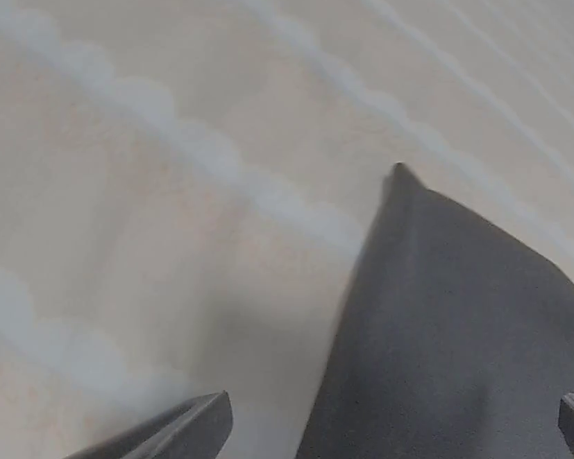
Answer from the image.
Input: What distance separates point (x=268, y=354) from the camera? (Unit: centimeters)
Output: 11
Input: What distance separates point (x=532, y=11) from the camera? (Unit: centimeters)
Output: 34
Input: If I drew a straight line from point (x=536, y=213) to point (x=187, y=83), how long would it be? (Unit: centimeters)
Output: 21
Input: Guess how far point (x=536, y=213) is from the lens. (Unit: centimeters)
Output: 19
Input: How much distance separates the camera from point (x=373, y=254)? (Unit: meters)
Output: 0.14
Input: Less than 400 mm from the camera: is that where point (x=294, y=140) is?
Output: yes
